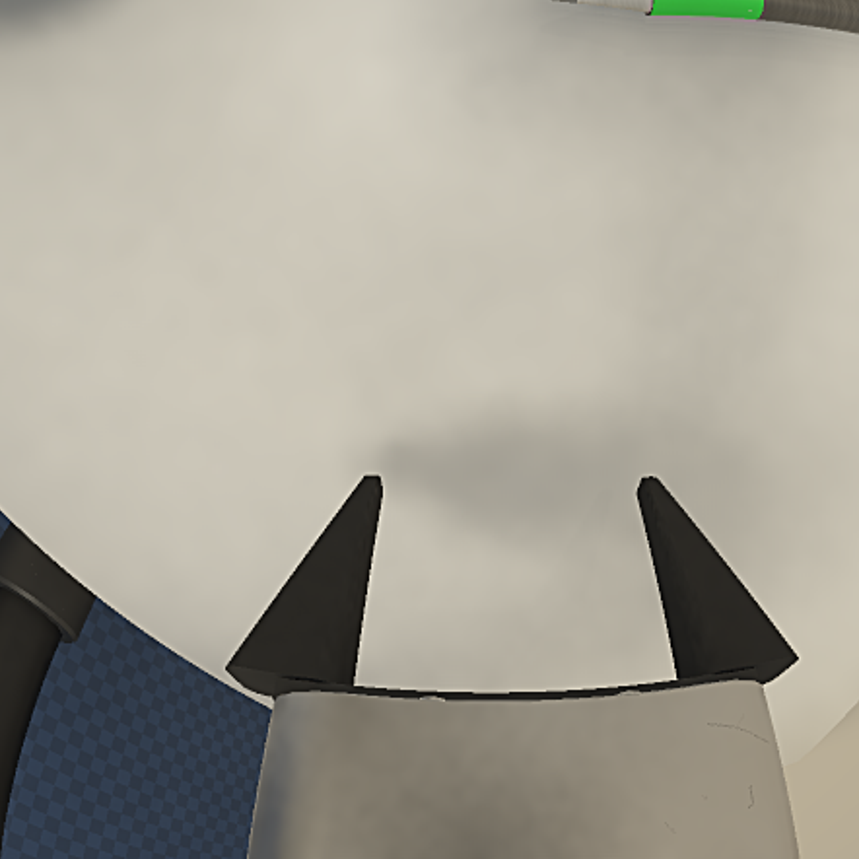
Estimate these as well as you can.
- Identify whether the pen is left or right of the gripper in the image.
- right
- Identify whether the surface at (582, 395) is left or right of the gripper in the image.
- right
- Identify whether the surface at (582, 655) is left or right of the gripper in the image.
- right
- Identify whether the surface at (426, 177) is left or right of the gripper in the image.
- left
